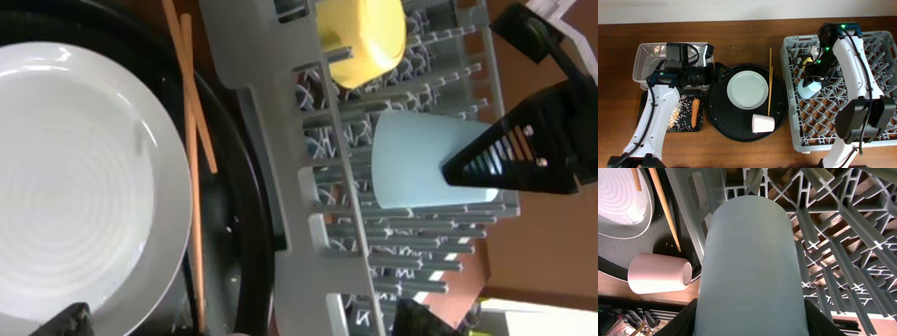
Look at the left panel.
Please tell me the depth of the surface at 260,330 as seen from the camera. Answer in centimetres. 39.9 centimetres.
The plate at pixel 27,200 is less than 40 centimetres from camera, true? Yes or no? Yes.
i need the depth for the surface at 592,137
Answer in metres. 0.305 metres.
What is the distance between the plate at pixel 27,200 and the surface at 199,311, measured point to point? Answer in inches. 6.2 inches.
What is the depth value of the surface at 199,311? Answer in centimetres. 36.3 centimetres.
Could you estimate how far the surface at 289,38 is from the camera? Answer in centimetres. 36.5 centimetres.
